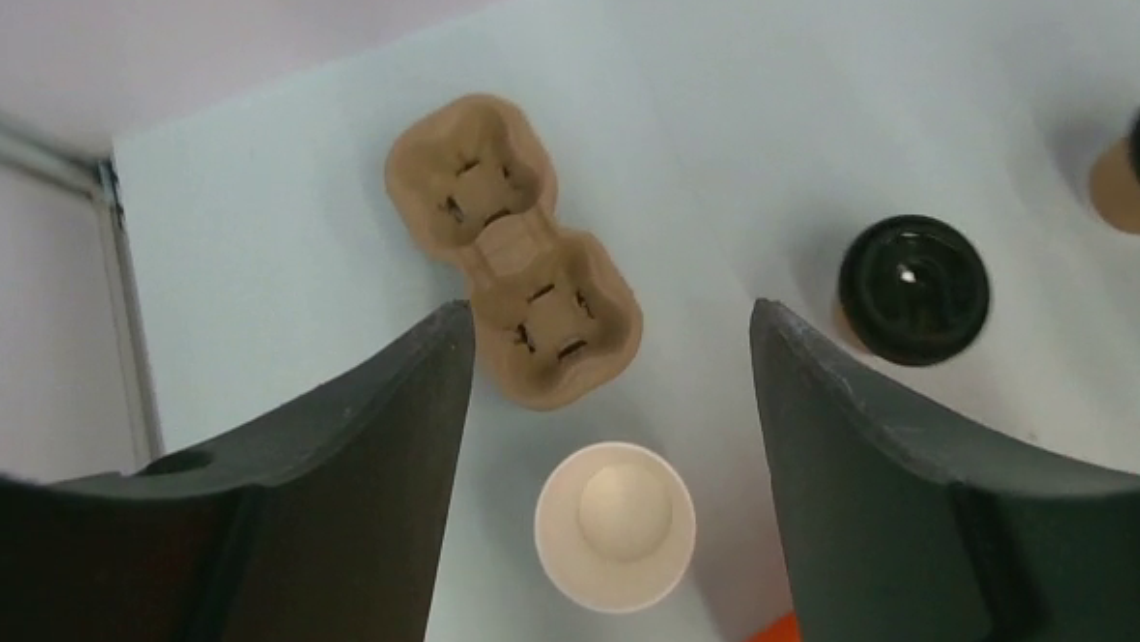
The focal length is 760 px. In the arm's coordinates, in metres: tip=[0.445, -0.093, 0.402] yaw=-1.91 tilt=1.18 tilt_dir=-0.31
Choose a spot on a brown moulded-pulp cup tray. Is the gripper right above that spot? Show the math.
Brown moulded-pulp cup tray: pixel (516, 250)
Where the gripper would land: (657, 410)
Gap right in the image ≈ -0.088 m
Gap up in the image ≈ 0.099 m
Image right, in the arm's axes = (cos(yaw), sin(yaw)) = (cos(-1.91), sin(-1.91)) = (-0.333, -0.943)
Image up, in the arm's axes = (-sin(yaw), cos(yaw)) = (0.943, -0.333)
Move = gap right × image right + gap up × image up = -0.088 × (-0.333, -0.943) + 0.099 × (0.943, -0.333) = (0.123, 0.050) m
New position = tip + move = (0.445, -0.093) + (0.123, 0.050) = (0.568, -0.043) m
Length of the move = √(0.123² + 0.050²) = 0.133 m
Lined up (within 0.02 m)? 0.133 ≥ 0.02, so no
